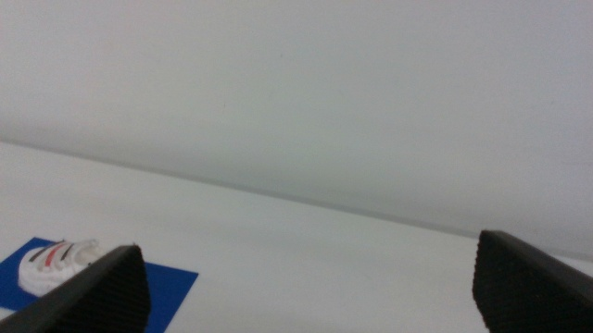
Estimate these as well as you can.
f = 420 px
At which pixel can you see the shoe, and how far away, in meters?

(x=54, y=264), 0.40 m

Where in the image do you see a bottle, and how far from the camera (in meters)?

bottle not visible

